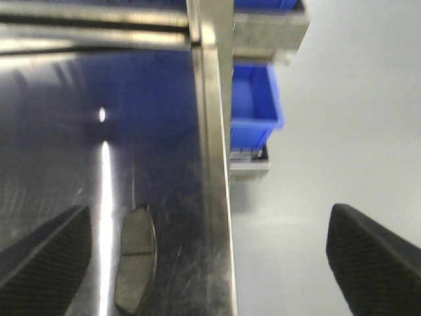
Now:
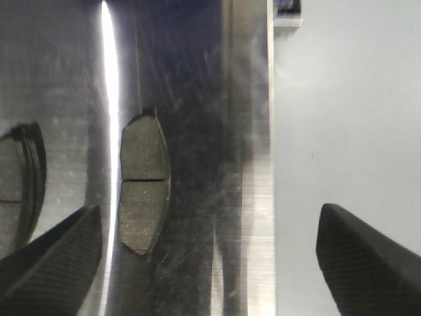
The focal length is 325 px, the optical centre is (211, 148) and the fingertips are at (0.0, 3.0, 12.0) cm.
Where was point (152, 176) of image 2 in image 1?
[143, 249]
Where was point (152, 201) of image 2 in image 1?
[142, 269]
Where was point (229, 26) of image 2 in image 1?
[206, 150]
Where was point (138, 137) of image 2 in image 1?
[134, 222]
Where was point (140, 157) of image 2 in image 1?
[135, 236]
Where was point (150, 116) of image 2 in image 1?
[144, 209]
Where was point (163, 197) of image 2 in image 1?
[150, 267]
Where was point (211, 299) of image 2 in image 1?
out of view
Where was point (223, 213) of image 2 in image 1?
[196, 279]
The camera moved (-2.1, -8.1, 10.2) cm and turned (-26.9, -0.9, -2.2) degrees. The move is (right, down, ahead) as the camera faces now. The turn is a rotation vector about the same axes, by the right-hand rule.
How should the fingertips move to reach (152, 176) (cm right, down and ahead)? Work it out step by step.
Same point in image 1: (143, 249)
Lens distortion: small
With the camera's turn undone = (143, 249) rotated by (26.9, 0.9, 2.2) degrees = (150, 90)
Disparity in y = 90 − 176 = -86 px
Pixels from centre = 90 − 148 = -58 px
Depth = (focal length × move down − pixels from centre × move ahead) ÷ disparity = (325 × (-8.1) − (-58) × 10.2) ÷ (-86) = (-2632.5 − (-591.6)) ÷ (-86) = -2040.9 ÷ (-86) = 23.7 cm
Right of the camera = (x − centre x) × depth ÷ focal length = (152 − 211) × 23.7 ÷ 325 = -4.3 cm
Down from the camera = (y − centre y) × depth ÷ focal length = (176 − 148) × 23.7 ÷ 325 = 2.0 cm
Offset = (right, down, depth) − fingertips = (-4.3, 2.0, 23.7) − (0.0, 3.0, 12.0) = (-4.3, -1.0, 11.7) cm
Between the fingers? no
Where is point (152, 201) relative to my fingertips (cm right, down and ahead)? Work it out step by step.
Same point in image 1: (142, 269)
Lens distortion: small
With the camera's turn undone = (142, 269) rotated by (26.9, 0.9, 2.2) degrees = (150, 109)
Disparity in y = 109 − 201 = -92 px
Pixels from centre = 109 − 148 = -39 px
Depth = (focal length × move down − pixels from centre × move ahead) ÷ disparity = (325 × (-8.1) − (-39) × 10.2) ÷ (-92) = (-2632.5 − (-397.8)) ÷ (-92) = -2234.7 ÷ (-92) = 24.3 cm
Right of the camera = (x − centre x) × depth ÷ focal length = (152 − 211) × 24.3 ÷ 325 = -4.4 cm
Down from the camera = (y − centre y) × depth ÷ focal length = (201 − 148) × 24.3 ÷ 325 = 4.0 cm
Offset = (right, down, depth) − fingertips = (-4.4, 4.0, 24.3) − (0.0, 3.0, 12.0) = (-4.4, 1.0, 12.3) cm
Between the fingers? no
